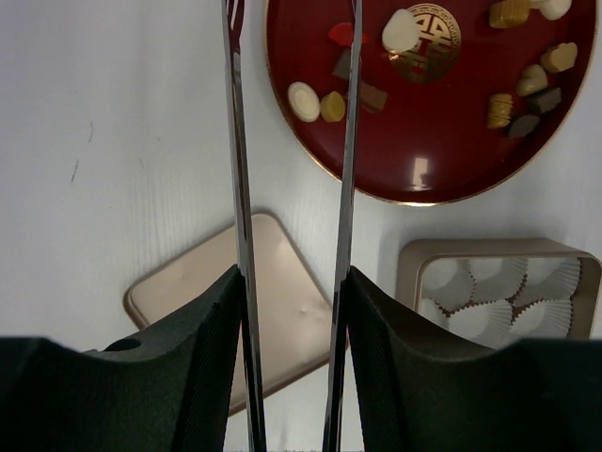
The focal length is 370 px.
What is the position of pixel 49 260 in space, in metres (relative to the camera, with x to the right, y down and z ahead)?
(-0.257, 0.033, 0.371)

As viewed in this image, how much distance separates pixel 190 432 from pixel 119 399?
3.2cm

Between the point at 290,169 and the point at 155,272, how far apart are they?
174 millimetres

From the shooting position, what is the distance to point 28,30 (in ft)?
1.069

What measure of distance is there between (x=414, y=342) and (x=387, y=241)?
321 millimetres

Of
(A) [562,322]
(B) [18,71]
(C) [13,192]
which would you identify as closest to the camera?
(B) [18,71]

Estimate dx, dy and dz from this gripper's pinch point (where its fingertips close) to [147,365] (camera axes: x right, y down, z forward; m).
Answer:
(-0.018, 0.001, -0.099)

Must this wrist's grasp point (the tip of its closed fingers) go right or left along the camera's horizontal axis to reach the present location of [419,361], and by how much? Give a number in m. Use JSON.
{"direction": "right", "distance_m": 0.021}

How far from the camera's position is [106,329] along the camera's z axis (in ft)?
1.286

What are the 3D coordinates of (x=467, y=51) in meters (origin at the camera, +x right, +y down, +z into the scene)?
(0.156, -0.167, 0.347)

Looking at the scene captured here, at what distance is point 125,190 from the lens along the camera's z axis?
361mm

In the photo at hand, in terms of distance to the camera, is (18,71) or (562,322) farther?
(562,322)

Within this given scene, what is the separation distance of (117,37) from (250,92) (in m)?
0.128

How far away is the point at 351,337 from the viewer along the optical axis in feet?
0.395

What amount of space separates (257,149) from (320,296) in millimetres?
166

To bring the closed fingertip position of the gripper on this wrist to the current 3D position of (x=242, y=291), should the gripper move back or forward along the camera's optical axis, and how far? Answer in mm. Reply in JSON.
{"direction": "back", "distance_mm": 22}

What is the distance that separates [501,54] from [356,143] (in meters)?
0.162

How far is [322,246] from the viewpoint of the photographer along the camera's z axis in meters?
0.385

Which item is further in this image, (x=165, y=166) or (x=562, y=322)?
(x=562, y=322)

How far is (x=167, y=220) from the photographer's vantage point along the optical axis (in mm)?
370

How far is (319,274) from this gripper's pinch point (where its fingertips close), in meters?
0.246

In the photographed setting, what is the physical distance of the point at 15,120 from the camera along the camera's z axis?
0.341 metres

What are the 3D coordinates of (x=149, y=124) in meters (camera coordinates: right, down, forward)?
(-0.145, -0.098, 0.348)

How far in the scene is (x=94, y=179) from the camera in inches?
14.04

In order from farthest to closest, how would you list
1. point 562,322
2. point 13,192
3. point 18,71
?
point 562,322, point 13,192, point 18,71

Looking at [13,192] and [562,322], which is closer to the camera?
[13,192]

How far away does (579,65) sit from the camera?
0.339 m
